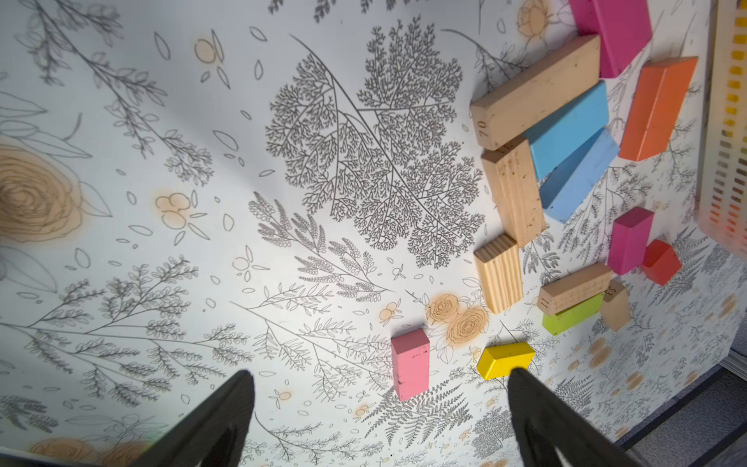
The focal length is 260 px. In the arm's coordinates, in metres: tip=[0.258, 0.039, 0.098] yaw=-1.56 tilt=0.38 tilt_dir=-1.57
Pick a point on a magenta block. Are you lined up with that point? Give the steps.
Magenta block: at (631, 229)
Spot straight below the gripper: (328, 259)
Offset right in the image ≈ 0.265 m
Offset up in the image ≈ -0.017 m, after correcting for the viewing angle (in raw pixels, the point is above the landing spot)
Image right, in the arm's axes = (cos(yaw), sin(yaw)) = (cos(-1.56), sin(-1.56)) = (0.011, -1.000)
Image up, in the arm's axes = (-sin(yaw), cos(yaw)) = (1.000, 0.011)
Move = offset right × image right + offset up × image up = 0.265 × (0.011, -1.000) + (-0.017) × (1.000, 0.011) = (-0.014, -0.265) m
Target = tip + move = (0.258, 0.039) + (-0.014, -0.265) = (0.244, -0.226) m
Length of the move = √((-0.014)² + (-0.265)²) = 0.265 m
Lined up (within 0.02 m)? 0.265 ≥ 0.02, so no
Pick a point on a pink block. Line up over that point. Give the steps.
Pink block: at (411, 346)
Spot straight below the gripper: (328, 259)
Offset right in the image ≈ 0.056 m
Offset up in the image ≈ -0.082 m
Image right, in the arm's axes = (cos(yaw), sin(yaw)) = (cos(-1.56), sin(-1.56)) = (0.011, -1.000)
Image up, in the arm's axes = (-sin(yaw), cos(yaw)) = (1.000, 0.011)
Move = offset right × image right + offset up × image up = 0.056 × (0.011, -1.000) + (-0.082) × (1.000, 0.011) = (-0.081, -0.057) m
Target = tip + move = (0.258, 0.039) + (-0.081, -0.057) = (0.177, -0.018) m
Length of the move = √((-0.081)² + (-0.057)²) = 0.099 m
Lined up to begin with (within 0.02 m)? 0.099 ≥ 0.02, so no
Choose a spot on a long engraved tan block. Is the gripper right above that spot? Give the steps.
Long engraved tan block: at (556, 80)
Spot straight below the gripper: (328, 259)
Offset right in the image ≈ 0.131 m
Offset up in the image ≈ 0.092 m
Image right, in the arm's axes = (cos(yaw), sin(yaw)) = (cos(-1.56), sin(-1.56)) = (0.011, -1.000)
Image up, in the arm's axes = (-sin(yaw), cos(yaw)) = (1.000, 0.011)
Move = offset right × image right + offset up × image up = 0.131 × (0.011, -1.000) + 0.092 × (1.000, 0.011) = (0.093, -0.130) m
Target = tip + move = (0.258, 0.039) + (0.093, -0.130) = (0.351, -0.091) m
Length of the move = √(0.093² + (-0.130)²) = 0.160 m
Lined up (within 0.02 m)? 0.160 ≥ 0.02, so no
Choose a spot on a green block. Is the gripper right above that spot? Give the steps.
Green block: at (561, 322)
Spot straight below the gripper: (328, 259)
Offset right in the image ≈ 0.222 m
Offset up in the image ≈ -0.107 m
Image right, in the arm's axes = (cos(yaw), sin(yaw)) = (cos(-1.56), sin(-1.56)) = (0.011, -1.000)
Image up, in the arm's axes = (-sin(yaw), cos(yaw)) = (1.000, 0.011)
Move = offset right × image right + offset up × image up = 0.222 × (0.011, -1.000) + (-0.107) × (1.000, 0.011) = (-0.105, -0.223) m
Target = tip + move = (0.258, 0.039) + (-0.105, -0.223) = (0.153, -0.184) m
Length of the move = √((-0.105)² + (-0.223)²) = 0.246 m
Lined up (within 0.02 m)? 0.246 ≥ 0.02, so no
